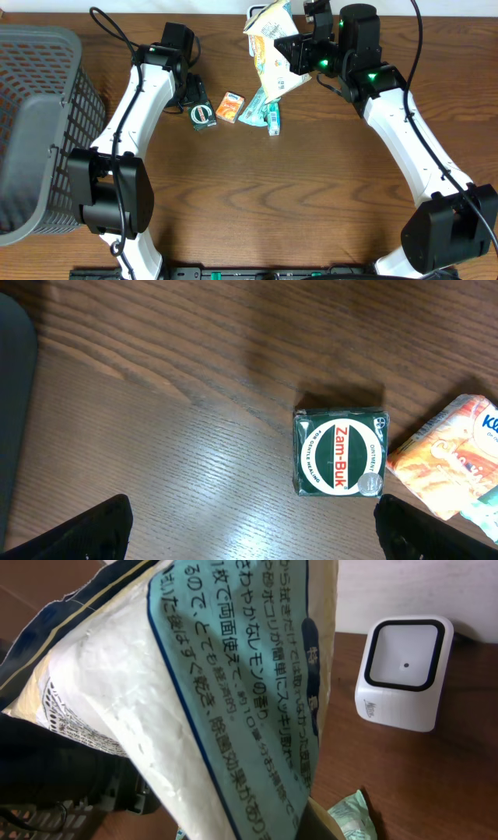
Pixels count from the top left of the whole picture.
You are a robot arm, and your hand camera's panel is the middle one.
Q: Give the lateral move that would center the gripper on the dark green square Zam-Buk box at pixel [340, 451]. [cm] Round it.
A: About 6 cm right.
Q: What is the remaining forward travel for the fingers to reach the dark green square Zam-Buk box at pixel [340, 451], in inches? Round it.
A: Roughly 3 in.
